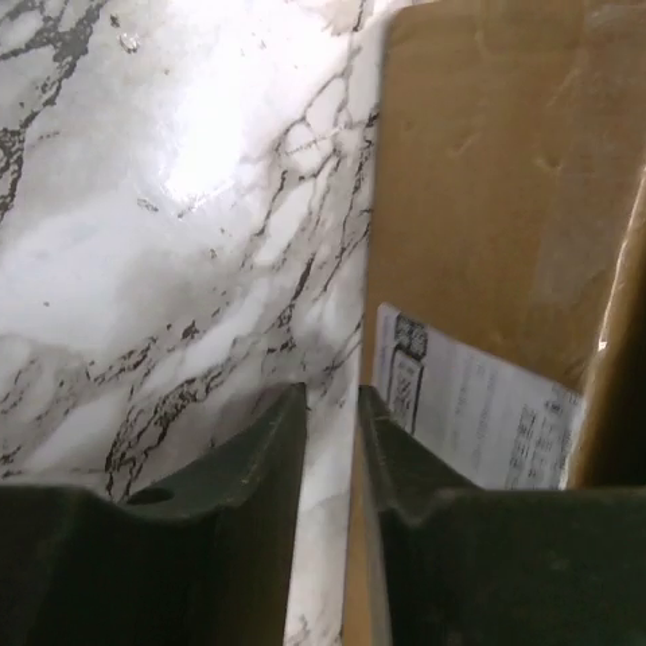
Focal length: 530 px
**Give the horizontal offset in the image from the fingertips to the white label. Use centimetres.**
4 right

